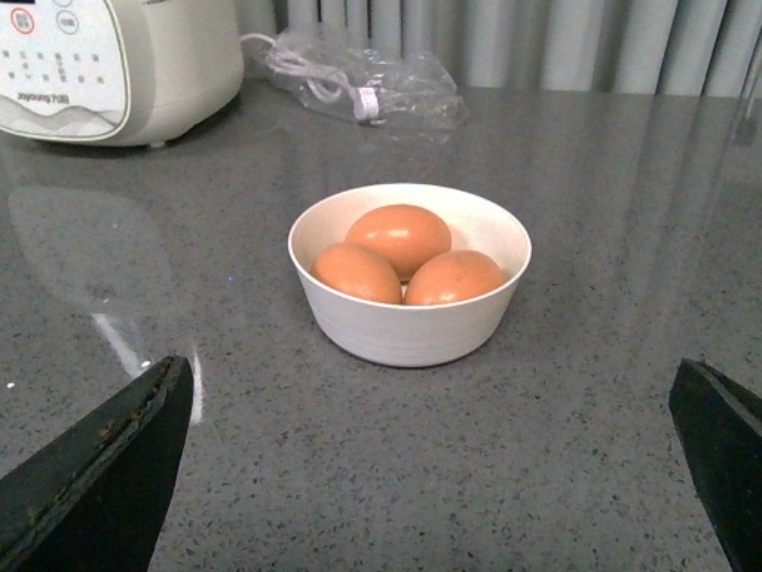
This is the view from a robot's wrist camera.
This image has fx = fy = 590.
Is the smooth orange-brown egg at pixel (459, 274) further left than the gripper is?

nope

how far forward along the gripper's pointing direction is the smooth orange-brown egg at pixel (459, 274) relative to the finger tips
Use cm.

15.0 cm

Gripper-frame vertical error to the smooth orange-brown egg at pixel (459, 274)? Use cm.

down by 7.7 cm

